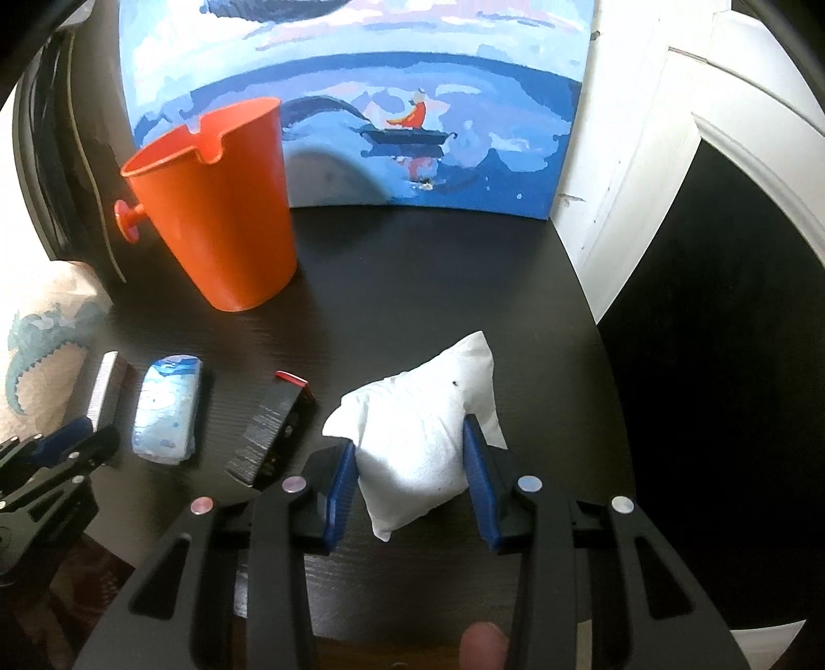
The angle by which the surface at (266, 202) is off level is 84°.
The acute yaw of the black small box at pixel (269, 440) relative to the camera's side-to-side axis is 70°.
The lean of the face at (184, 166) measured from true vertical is 6°.
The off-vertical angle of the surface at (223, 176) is 9°.
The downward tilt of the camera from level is 54°.
